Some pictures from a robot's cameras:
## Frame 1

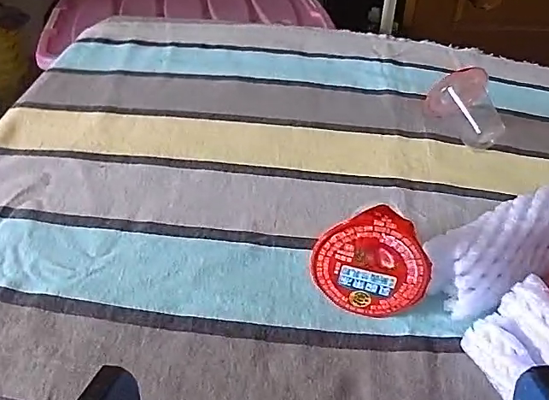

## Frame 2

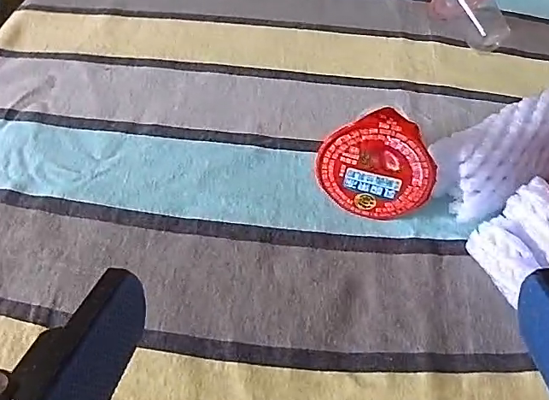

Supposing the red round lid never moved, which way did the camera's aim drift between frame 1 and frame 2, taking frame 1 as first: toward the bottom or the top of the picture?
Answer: the bottom
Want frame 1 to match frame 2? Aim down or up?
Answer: down
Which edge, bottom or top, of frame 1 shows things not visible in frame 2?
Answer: top
